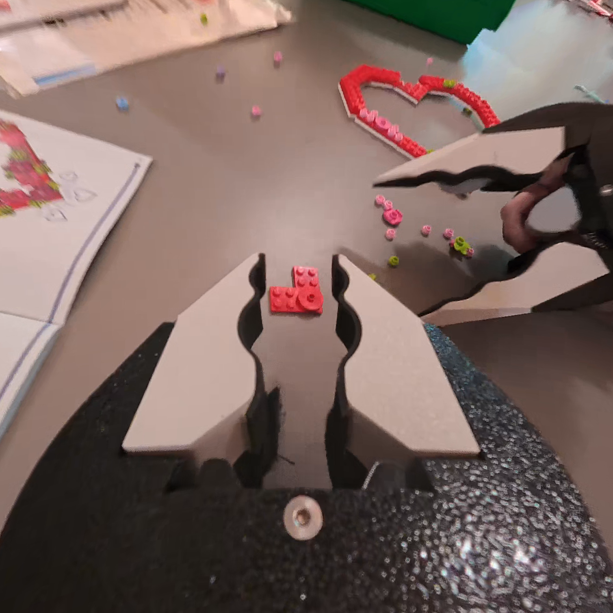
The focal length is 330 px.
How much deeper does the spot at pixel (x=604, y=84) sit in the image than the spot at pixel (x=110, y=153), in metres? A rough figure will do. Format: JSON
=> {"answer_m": 0.47}
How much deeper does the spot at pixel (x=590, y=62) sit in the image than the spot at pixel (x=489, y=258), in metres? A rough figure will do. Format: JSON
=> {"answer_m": 0.43}
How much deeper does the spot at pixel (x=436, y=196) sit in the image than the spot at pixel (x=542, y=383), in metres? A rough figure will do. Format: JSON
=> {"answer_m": 0.06}
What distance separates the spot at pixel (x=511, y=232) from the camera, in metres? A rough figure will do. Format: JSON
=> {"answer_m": 0.24}
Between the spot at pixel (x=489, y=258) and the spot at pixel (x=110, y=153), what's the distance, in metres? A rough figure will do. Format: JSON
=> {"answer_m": 0.29}
